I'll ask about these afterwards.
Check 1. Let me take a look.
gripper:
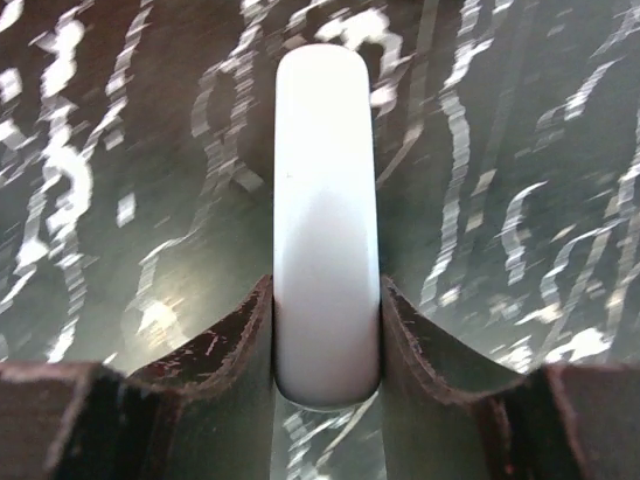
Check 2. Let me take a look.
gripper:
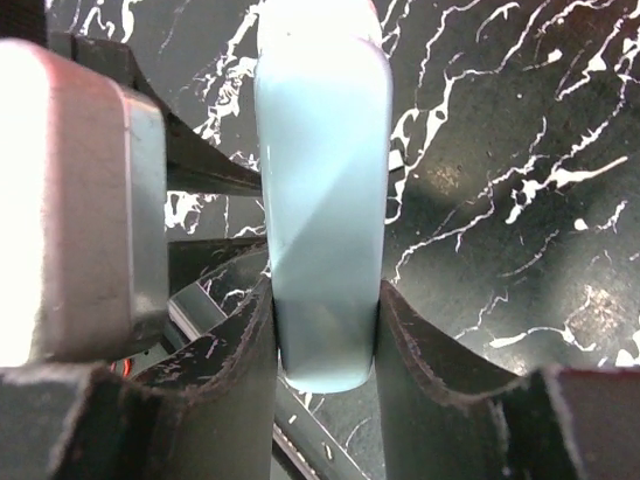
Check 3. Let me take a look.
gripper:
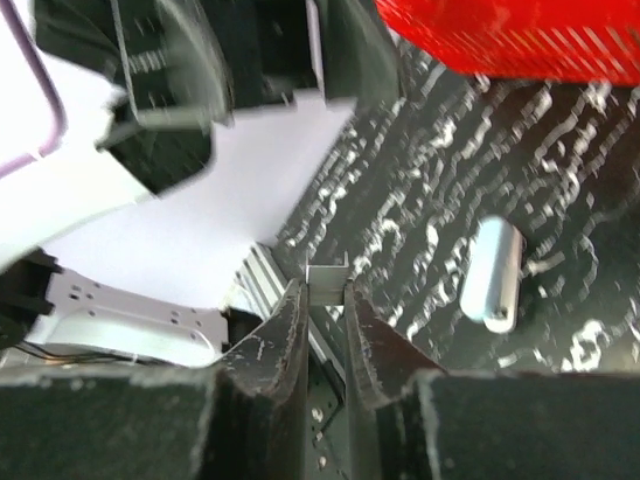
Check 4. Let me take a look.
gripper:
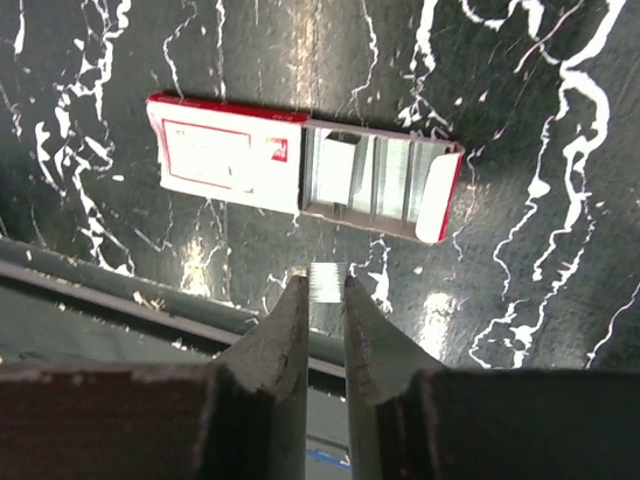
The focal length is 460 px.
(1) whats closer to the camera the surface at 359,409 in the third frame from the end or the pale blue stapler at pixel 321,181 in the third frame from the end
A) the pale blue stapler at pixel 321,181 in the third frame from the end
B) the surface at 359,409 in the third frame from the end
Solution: A
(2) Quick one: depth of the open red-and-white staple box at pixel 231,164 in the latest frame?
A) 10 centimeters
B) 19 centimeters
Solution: B
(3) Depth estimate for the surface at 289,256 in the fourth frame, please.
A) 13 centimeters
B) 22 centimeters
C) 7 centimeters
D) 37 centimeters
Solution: B
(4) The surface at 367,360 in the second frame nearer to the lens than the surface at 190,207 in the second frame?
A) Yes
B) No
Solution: A
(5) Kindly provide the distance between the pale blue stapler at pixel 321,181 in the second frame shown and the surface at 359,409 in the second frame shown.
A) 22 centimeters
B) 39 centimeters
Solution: A
